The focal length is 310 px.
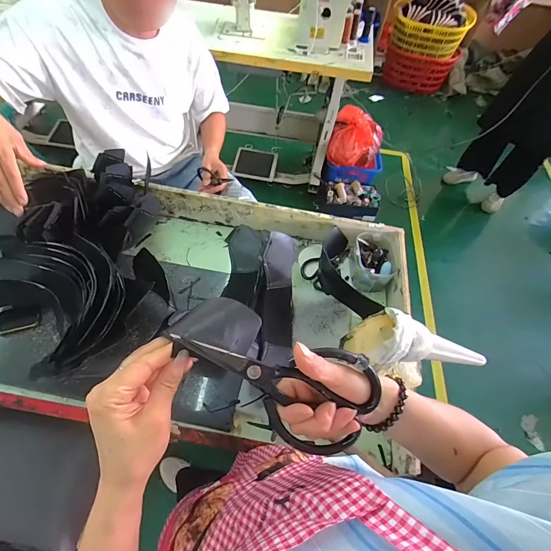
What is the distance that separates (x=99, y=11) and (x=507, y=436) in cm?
208.0

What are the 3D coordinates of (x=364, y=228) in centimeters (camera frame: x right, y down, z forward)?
(21.8, -10.9, 78.9)

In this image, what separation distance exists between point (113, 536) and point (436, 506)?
9.58 inches

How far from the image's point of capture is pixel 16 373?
1.920 feet

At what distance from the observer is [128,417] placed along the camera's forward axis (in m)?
0.235

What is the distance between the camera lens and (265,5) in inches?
56.33

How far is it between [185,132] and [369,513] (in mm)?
1215

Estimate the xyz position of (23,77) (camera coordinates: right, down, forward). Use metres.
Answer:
(-0.588, -0.454, 0.755)

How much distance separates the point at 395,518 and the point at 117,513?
0.690ft

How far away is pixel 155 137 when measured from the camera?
1.021m

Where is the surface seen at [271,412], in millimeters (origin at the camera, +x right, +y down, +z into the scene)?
(-4, 124, 273)

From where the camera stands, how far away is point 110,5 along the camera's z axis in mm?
780

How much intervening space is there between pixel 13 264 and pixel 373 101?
2650 mm

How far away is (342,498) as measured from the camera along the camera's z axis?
0.243m

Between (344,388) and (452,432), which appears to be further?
(452,432)

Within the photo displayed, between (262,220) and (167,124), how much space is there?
49.9 centimetres

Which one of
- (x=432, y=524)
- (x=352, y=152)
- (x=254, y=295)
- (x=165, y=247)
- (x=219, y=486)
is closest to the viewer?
(x=432, y=524)

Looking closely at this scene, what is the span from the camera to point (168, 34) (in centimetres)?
88.4

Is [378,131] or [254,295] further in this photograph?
[378,131]

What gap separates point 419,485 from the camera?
0.780 feet

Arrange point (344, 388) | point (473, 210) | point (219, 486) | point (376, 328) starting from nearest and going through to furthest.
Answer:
point (344, 388) → point (219, 486) → point (376, 328) → point (473, 210)

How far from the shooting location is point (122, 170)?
27.38 inches

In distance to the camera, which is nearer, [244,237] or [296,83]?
[244,237]
